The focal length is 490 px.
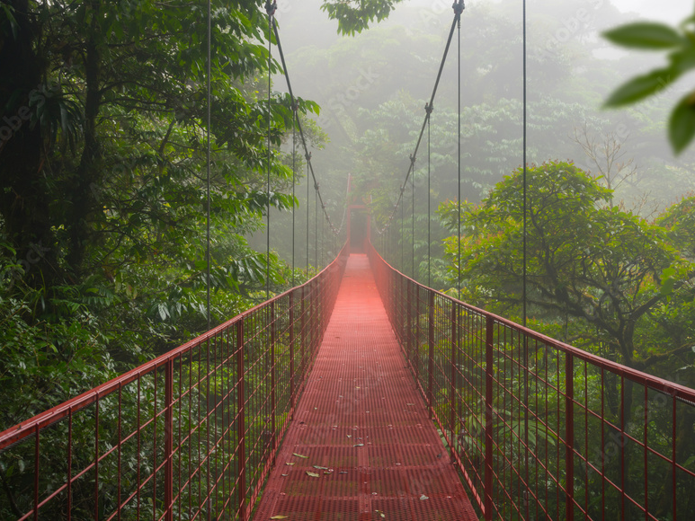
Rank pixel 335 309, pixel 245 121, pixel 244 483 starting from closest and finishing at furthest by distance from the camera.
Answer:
pixel 244 483 < pixel 245 121 < pixel 335 309

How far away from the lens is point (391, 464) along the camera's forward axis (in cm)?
261

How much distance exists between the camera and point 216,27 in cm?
324

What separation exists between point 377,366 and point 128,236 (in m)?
2.45

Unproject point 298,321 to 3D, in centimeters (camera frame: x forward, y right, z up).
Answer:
(379, -37, -47)

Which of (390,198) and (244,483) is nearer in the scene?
(244,483)

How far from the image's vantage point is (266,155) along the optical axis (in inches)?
155

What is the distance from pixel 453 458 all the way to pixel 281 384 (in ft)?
3.75

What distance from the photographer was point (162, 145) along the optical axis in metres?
4.23

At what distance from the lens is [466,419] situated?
8.06 ft

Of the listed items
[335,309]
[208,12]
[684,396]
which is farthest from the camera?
[335,309]

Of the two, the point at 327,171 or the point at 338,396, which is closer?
the point at 338,396

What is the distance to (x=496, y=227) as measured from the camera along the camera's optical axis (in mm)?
6135

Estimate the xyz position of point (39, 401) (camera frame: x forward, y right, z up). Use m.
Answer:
(2.07, -1.25, -0.58)

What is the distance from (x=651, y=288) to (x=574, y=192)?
1.28 metres

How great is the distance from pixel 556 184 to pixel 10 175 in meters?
4.94

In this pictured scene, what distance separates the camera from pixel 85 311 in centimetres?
289

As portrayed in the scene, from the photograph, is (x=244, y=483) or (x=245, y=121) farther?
(x=245, y=121)

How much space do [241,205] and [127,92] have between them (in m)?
1.43

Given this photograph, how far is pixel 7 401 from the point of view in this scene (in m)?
2.05

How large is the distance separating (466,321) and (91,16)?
2.92 m

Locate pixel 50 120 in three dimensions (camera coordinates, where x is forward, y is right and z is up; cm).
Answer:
(290, -168, 80)

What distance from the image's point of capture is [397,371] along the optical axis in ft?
14.7
